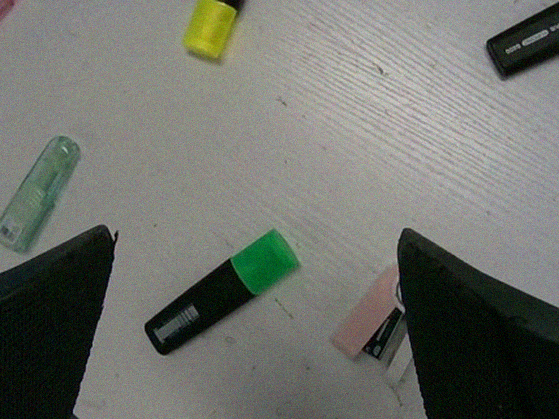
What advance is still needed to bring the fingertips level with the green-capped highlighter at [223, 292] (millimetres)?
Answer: 59 mm.
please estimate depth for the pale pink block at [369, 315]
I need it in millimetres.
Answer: 275 mm.
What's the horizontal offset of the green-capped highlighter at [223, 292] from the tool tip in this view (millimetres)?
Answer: 25 mm left.
